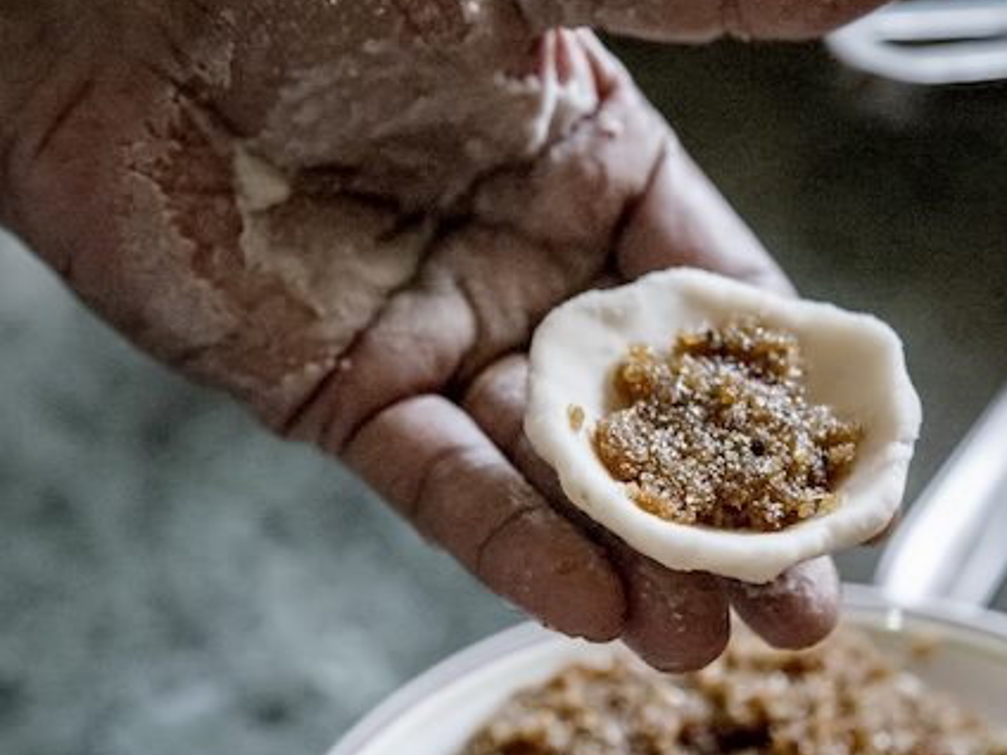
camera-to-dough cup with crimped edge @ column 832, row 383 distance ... 35.4 centimeters
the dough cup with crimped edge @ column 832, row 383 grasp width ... 6.7 centimeters
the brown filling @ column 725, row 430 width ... 4.2 centimeters
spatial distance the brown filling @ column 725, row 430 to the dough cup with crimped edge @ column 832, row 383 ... 2.9 centimeters
